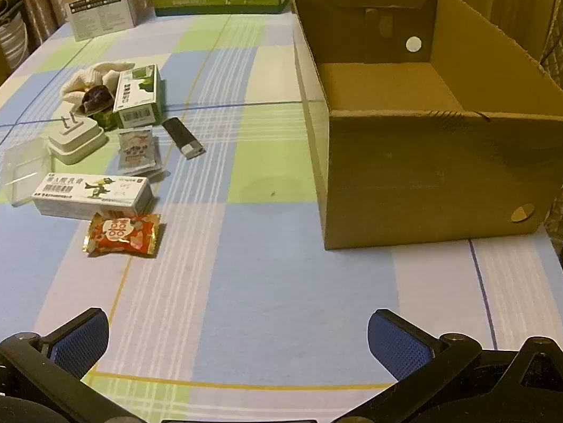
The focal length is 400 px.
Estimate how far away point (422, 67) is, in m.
0.506
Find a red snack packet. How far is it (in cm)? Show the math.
Pixel: (123, 235)
Edge pixels: (122, 253), (123, 217)
Size in pixels = sqrt((123 - 122)^2 + (253 - 217)^2) = 36 px
Real size ≈ 3.3 cm
Depth = focal length * real size / size in pixels = 400 * 3.3 / 36 = 36.7 cm
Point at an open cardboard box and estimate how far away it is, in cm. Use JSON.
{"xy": [425, 169], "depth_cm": 25.1}
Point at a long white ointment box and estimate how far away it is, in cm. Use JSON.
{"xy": [94, 195], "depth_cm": 36.1}
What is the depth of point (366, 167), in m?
0.253
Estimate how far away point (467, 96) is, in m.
0.416
